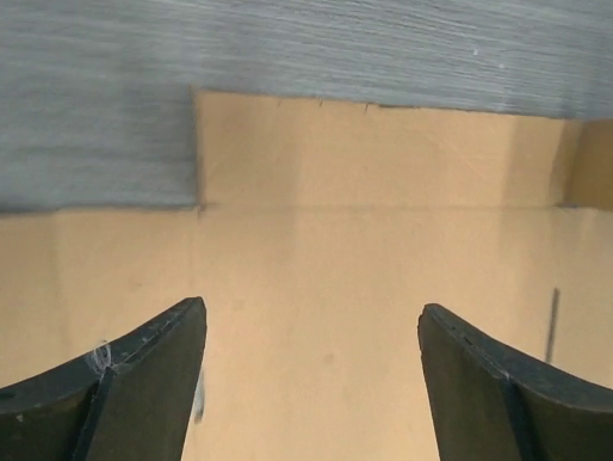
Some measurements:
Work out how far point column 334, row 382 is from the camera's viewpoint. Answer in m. 0.287 metres
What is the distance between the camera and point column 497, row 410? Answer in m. 0.083 metres
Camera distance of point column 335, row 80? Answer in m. 0.261 metres
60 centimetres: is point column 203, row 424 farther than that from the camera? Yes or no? No
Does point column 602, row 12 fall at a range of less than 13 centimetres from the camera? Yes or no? No
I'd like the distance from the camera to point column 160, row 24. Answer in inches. 9.1 inches
